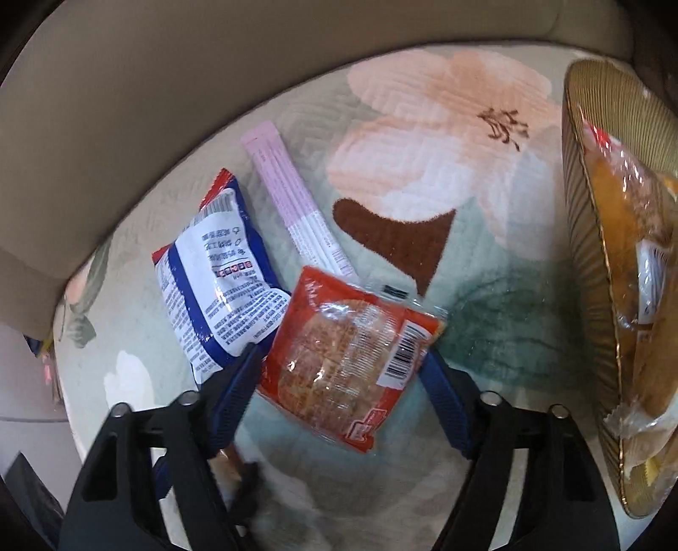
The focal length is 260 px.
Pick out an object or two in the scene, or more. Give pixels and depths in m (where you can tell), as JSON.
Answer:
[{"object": "gold tray", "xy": [587, 263]}, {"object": "beige sofa", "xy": [127, 106]}, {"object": "blue bag", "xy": [220, 276], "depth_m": 0.130}, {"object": "red packet", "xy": [348, 352], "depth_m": 0.108}]

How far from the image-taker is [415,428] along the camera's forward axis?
11.8 centimetres

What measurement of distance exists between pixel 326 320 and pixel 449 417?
65 millimetres

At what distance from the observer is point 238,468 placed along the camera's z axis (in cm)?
12.7

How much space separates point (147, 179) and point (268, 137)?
120 millimetres

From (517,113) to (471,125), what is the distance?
0.159ft

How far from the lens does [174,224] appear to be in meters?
0.174

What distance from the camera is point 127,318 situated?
179 millimetres

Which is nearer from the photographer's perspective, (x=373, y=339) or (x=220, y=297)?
(x=373, y=339)

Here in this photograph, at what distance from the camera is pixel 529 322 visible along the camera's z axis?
11.3 cm

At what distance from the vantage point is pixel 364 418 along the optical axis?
10.6 cm

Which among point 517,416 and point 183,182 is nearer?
point 517,416

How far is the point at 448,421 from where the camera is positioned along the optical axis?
0.254 feet

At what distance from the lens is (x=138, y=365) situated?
0.168m

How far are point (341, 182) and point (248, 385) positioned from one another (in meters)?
0.122

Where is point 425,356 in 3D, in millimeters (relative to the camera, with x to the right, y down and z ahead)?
(38, 33, 107)

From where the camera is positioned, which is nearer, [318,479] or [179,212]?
[318,479]

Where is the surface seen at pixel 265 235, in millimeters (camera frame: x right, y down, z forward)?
(-45, -28, 157)
